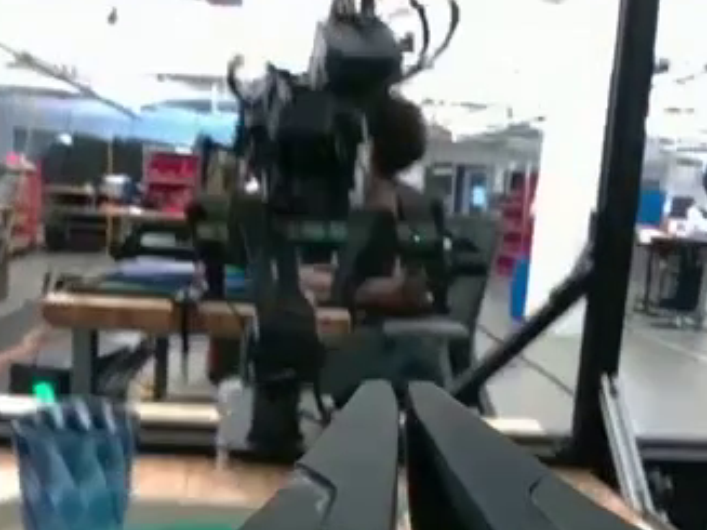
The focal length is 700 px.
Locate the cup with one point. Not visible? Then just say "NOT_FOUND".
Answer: (74, 468)
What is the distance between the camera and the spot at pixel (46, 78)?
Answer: around 541 cm
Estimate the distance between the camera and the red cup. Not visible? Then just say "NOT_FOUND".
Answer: NOT_FOUND
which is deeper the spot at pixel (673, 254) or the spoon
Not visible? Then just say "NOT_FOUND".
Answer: NOT_FOUND
